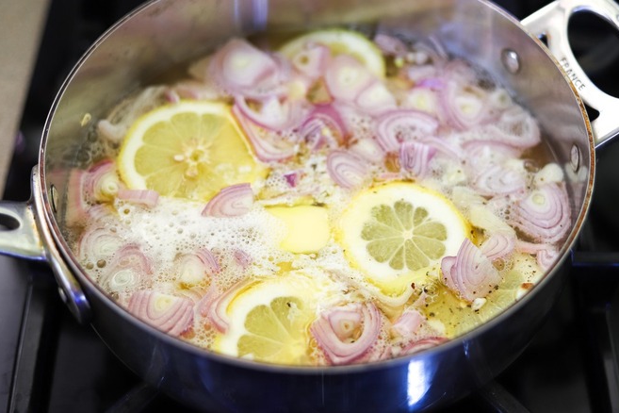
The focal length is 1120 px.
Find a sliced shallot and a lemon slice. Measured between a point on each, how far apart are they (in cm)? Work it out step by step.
Sliced shallot: at (243, 70), depth ≈ 54.3 cm
Lemon slice: at (187, 152), depth ≈ 50.1 cm
Gap in the image plane ≈ 4.7 cm
Depth gap = 54.3 − 50.1 = 4.2 cm
Total distance = √(gap in the image plane² + depth gap²) = √(4.7² + 4.2²) = 6.3 cm
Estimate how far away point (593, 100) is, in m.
0.473
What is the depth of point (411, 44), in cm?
56.5
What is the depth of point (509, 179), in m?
0.501
